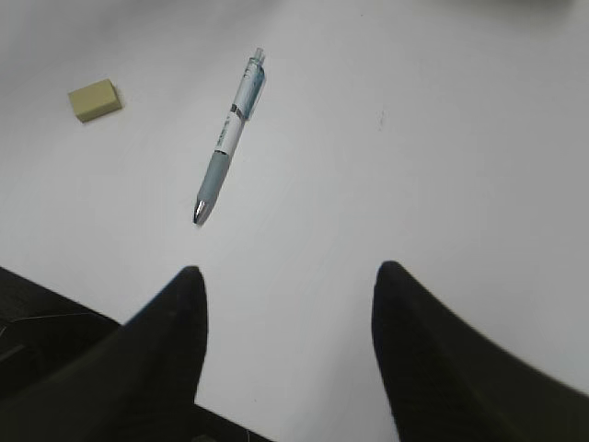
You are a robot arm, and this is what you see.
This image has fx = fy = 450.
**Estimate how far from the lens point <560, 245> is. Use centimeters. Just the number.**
31.1

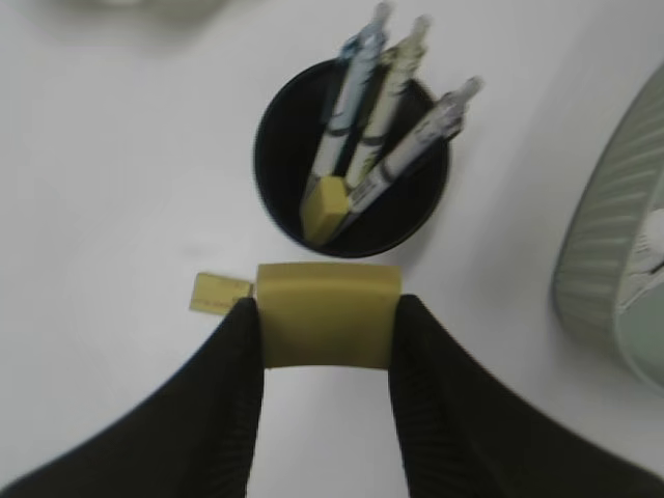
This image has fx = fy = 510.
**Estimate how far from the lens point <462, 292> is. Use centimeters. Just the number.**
30.3

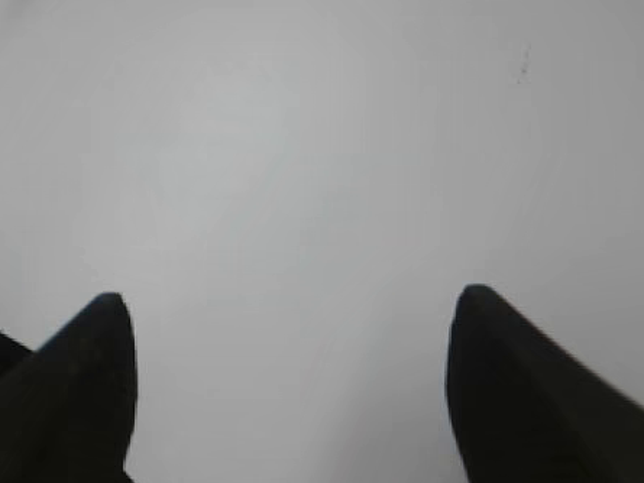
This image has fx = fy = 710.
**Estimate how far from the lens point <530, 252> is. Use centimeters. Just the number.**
29.7

